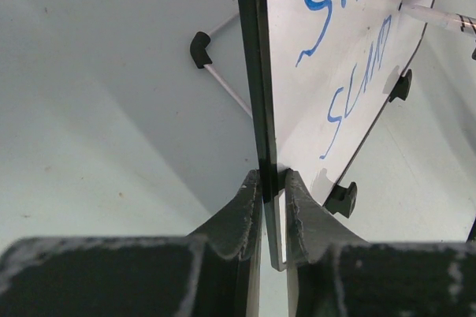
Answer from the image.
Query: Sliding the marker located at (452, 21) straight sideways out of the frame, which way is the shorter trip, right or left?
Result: right
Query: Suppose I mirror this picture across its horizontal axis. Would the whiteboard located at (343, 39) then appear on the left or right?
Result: right
